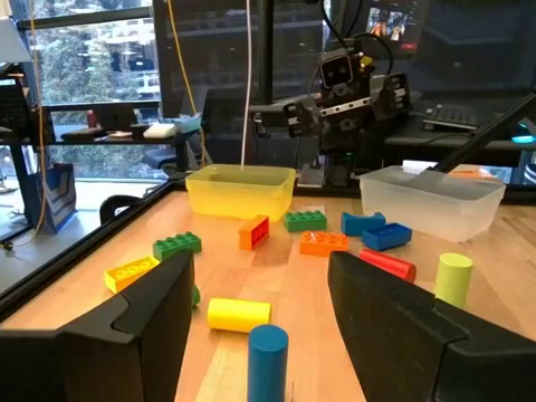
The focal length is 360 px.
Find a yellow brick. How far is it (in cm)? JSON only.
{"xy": [125, 273], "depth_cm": 43.9}
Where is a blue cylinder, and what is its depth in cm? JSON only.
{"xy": [267, 335], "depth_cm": 26.6}
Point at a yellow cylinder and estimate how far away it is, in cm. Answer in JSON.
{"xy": [237, 316], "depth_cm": 34.9}
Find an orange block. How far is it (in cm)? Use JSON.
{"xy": [319, 243], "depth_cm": 49.8}
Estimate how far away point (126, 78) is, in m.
3.314
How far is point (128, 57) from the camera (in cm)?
325.3
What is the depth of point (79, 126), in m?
2.677
